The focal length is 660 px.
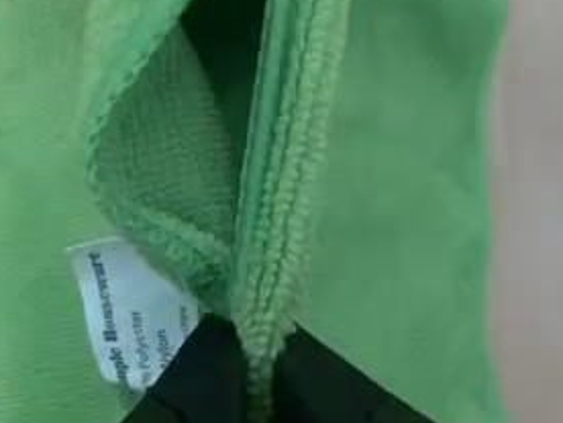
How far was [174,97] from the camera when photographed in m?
0.109

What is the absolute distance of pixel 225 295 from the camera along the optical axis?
0.100m

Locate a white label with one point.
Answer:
(131, 325)

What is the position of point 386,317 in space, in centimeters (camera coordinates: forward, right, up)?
(18.7, 2.8, -2.9)

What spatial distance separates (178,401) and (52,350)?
8.5cm

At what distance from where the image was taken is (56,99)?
155 mm

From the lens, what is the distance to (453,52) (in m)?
0.213

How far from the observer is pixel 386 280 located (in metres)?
0.190

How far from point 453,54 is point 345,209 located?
64mm

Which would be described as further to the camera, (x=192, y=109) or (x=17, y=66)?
(x=17, y=66)

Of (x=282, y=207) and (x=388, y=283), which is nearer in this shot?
(x=282, y=207)

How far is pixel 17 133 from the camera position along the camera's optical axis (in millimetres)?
155

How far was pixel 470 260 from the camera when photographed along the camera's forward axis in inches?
8.11

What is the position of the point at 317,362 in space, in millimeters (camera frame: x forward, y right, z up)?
(85, 4, -19)

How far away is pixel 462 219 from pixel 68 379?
0.410 ft

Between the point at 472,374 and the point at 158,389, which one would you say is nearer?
the point at 158,389

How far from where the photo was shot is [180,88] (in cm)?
10.9

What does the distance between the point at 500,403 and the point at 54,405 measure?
0.426 ft
